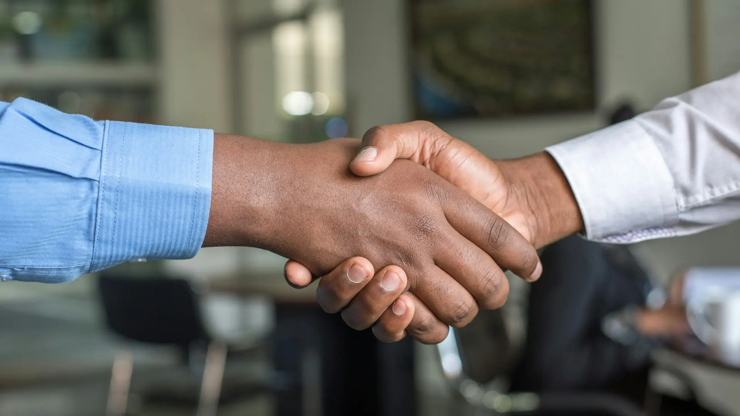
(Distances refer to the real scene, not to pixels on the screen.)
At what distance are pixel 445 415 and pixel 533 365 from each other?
216 cm

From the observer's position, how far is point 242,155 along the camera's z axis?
105 centimetres

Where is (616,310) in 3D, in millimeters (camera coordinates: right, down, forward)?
(726, 301, 2025)

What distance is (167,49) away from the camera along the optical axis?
20.4 ft

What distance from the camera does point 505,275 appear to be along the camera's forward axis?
4.00 feet

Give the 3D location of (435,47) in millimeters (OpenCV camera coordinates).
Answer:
(399, -982, 4199)

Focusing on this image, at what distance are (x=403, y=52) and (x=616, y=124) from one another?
332cm

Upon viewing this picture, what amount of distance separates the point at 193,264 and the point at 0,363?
1.94 meters

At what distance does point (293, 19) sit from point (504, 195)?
14.9 ft

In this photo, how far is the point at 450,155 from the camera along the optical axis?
1.26 meters

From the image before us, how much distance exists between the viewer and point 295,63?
18.0 ft

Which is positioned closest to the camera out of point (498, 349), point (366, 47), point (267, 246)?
point (267, 246)

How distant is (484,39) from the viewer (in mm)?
3896

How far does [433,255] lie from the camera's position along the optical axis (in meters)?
1.16

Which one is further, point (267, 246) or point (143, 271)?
point (143, 271)

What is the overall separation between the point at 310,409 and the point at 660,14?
240 cm

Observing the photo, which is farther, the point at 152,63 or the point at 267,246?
the point at 152,63

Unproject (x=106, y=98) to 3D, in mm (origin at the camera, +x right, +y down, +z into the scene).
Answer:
(-2344, -972, 6121)

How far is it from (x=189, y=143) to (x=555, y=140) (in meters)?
2.93

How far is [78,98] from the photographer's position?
19.7 feet

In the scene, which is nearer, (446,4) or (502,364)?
(502,364)

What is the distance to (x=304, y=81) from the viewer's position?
5.39m

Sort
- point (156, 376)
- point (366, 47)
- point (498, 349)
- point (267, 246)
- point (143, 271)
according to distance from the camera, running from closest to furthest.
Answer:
1. point (267, 246)
2. point (498, 349)
3. point (156, 376)
4. point (366, 47)
5. point (143, 271)
